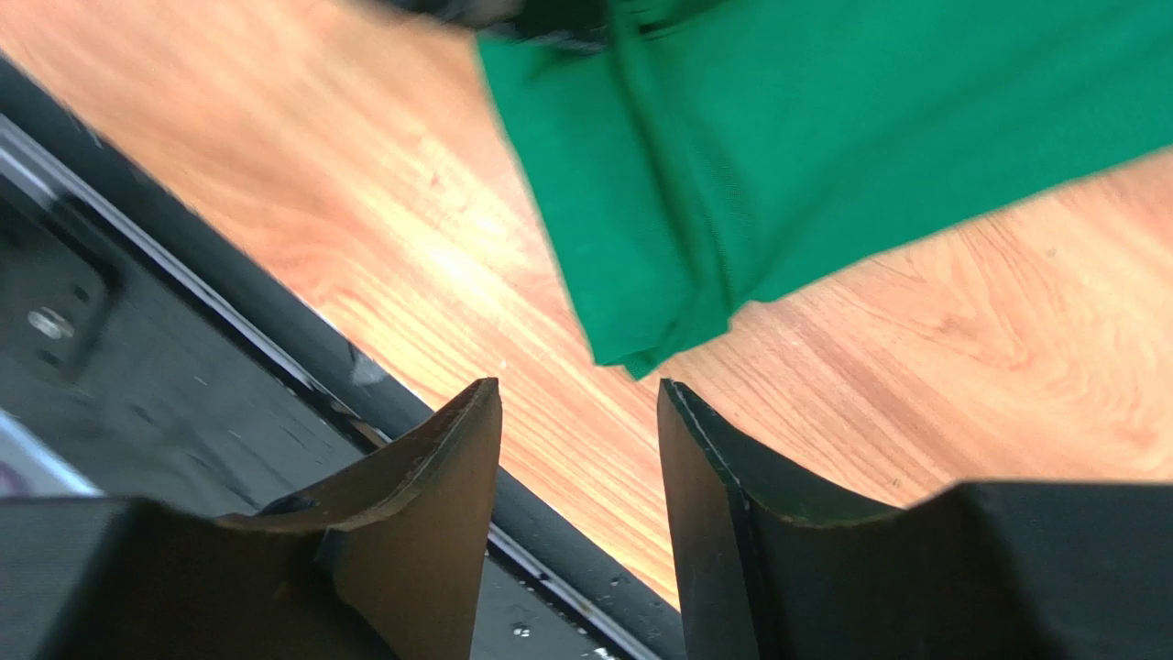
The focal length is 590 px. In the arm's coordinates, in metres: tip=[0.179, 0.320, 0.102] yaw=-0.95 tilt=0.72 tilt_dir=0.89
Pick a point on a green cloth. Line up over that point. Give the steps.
Green cloth: pixel (780, 134)
Going straight down, the gripper lands at: (627, 332)
Gap right in the image ≈ 0.053 m
Gap up in the image ≈ 0.072 m
Image right, in the arm's axes = (cos(yaw), sin(yaw)) = (cos(-0.95), sin(-0.95)) = (0.582, -0.813)
Image up, in the arm's axes = (-sin(yaw), cos(yaw)) = (0.813, 0.582)
Move = gap right × image right + gap up × image up = 0.053 × (0.582, -0.813) + 0.072 × (0.813, 0.582) = (0.089, -0.001) m
New position = tip + move = (0.179, 0.320) + (0.089, -0.001) = (0.268, 0.319) m
Distance to move = √(0.089² + (-0.001)²) = 0.089 m
Lined up before moving (within 0.02 m)? 0.089 ≥ 0.02, so no
